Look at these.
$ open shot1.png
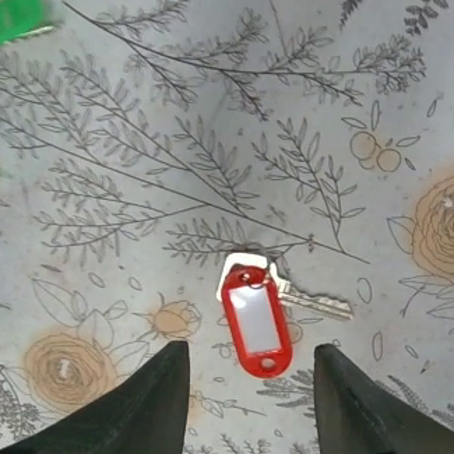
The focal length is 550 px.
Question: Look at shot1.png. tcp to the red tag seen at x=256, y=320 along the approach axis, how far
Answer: 5 cm

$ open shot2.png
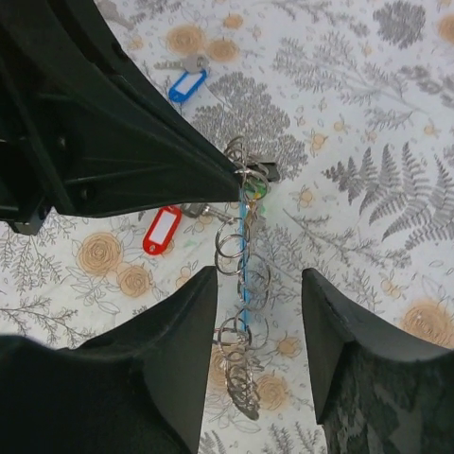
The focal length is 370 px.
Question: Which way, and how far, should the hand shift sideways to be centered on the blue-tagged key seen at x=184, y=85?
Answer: 8 cm left

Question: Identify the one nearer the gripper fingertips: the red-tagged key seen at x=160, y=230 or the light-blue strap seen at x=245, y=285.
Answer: The light-blue strap

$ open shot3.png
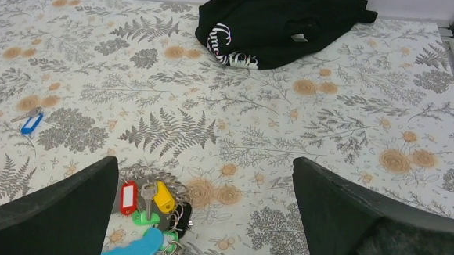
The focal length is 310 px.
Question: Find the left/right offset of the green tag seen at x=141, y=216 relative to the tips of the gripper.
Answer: 8 cm left

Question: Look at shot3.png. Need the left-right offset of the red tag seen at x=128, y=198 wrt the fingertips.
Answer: 10 cm left

